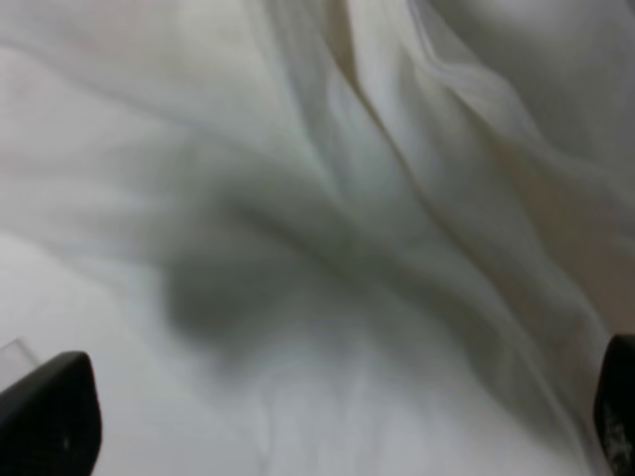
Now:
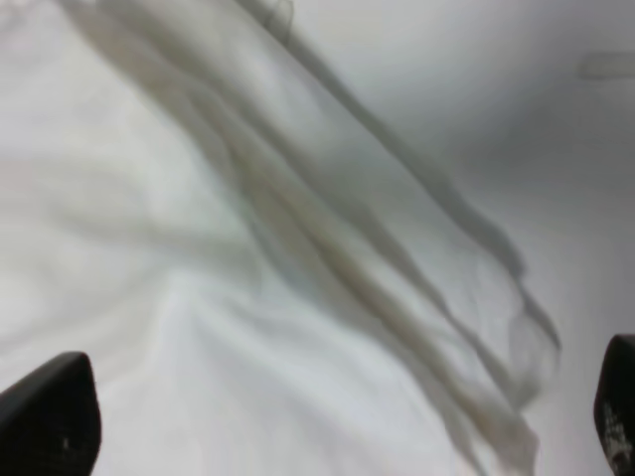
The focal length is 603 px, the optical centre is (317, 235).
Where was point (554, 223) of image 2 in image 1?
out of view
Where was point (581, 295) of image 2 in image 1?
out of view
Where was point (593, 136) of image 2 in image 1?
out of view
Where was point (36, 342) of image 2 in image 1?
[78, 172]
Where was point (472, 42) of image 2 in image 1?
out of view
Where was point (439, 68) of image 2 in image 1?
out of view
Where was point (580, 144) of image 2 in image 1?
out of view
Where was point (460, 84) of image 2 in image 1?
out of view
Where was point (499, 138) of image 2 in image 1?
out of view
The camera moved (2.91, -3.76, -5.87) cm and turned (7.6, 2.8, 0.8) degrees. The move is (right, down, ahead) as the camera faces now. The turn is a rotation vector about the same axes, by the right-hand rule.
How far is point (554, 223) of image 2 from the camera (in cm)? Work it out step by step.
Same point in image 1: out of view, so can't triangulate
Depth: about 27.2 cm
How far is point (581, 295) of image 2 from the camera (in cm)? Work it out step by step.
Same point in image 1: out of view, so can't triangulate
Depth: about 28.1 cm
